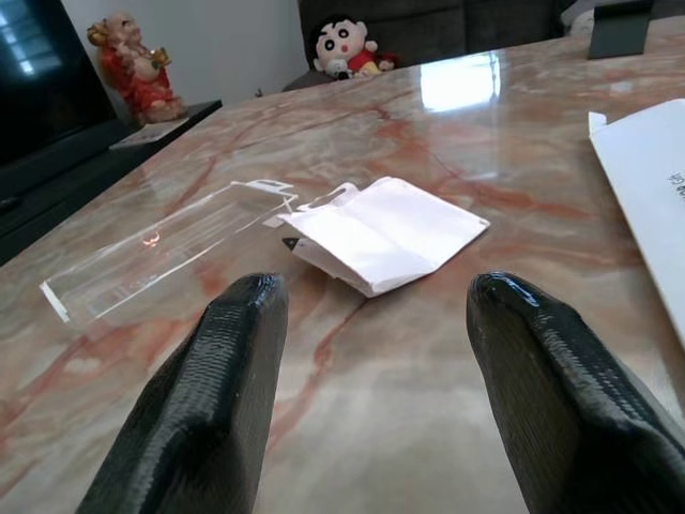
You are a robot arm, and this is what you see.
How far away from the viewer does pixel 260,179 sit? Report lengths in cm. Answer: 43.9
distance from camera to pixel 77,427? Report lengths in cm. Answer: 20.7
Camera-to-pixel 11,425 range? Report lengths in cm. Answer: 21.9
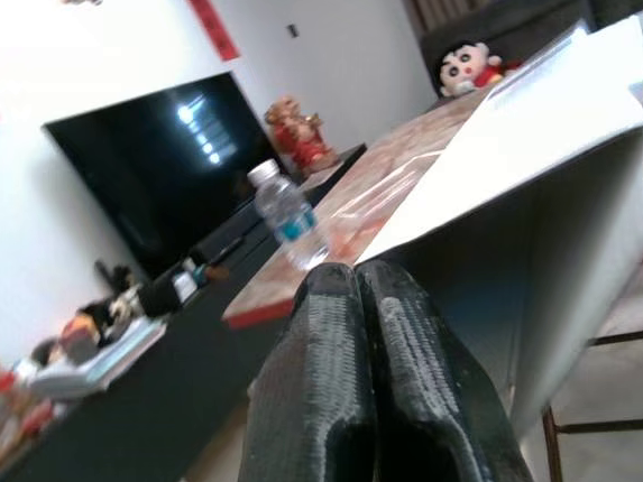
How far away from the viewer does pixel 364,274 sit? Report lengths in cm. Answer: 8.7
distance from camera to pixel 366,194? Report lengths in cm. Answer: 72.0
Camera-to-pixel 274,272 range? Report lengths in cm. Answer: 63.1
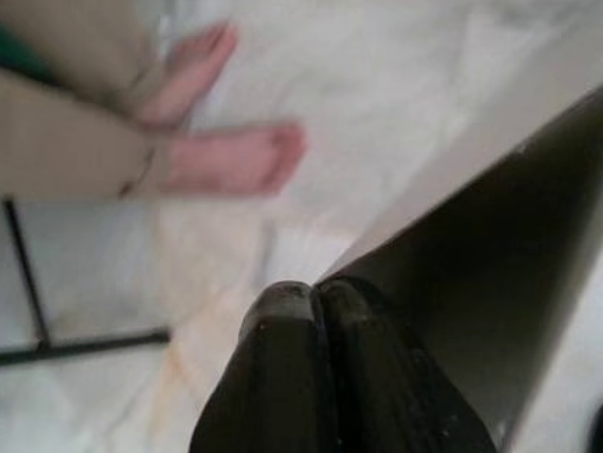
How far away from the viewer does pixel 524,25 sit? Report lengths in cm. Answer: 69.6
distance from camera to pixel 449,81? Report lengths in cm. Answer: 71.2
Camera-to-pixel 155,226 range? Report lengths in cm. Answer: 83.2
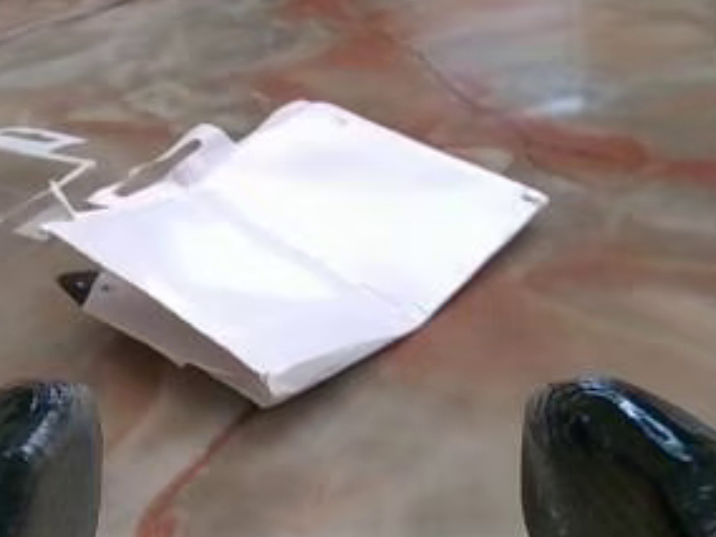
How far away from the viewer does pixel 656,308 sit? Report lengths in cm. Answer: 23.8
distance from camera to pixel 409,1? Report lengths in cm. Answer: 45.6
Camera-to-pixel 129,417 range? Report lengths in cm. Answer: 23.2
